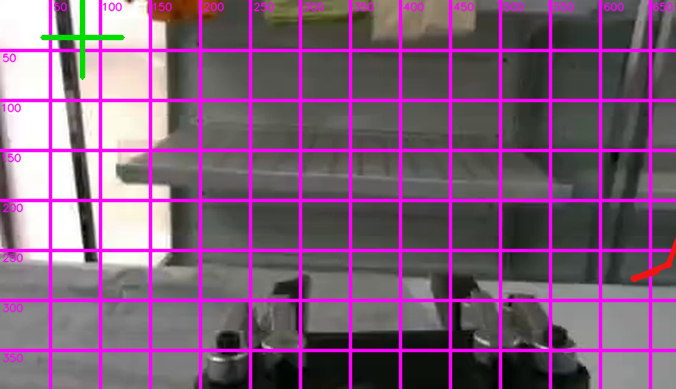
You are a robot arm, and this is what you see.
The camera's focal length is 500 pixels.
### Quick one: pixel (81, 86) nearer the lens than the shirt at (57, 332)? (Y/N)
N.

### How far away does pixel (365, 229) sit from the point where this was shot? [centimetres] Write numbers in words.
One hundred thirty-seven centimetres.

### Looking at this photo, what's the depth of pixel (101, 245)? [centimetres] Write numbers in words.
One hundred seventy-one centimetres.

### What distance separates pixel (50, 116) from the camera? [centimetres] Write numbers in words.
One hundred sixty-two centimetres.

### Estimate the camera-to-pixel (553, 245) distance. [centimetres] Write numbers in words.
One hundred twenty-four centimetres.

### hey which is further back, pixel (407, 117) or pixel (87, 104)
Pixel (87, 104).

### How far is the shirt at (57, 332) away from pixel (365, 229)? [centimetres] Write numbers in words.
One hundred four centimetres.

